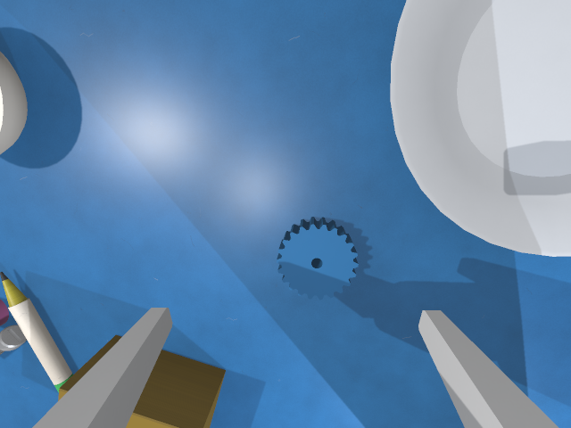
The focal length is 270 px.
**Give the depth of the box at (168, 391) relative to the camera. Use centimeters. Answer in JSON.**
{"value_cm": 19.2}

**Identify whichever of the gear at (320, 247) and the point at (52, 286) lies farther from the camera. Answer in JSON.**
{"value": "point at (52, 286)"}

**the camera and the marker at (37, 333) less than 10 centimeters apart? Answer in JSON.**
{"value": false}

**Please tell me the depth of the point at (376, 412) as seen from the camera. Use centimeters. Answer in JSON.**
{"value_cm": 21.9}

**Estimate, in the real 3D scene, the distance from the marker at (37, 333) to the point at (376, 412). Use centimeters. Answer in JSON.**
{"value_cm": 28.6}

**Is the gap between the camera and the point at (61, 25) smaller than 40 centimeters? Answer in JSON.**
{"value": true}

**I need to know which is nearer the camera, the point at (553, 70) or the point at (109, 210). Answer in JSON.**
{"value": "point at (553, 70)"}

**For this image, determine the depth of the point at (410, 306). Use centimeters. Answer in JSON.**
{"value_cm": 19.4}

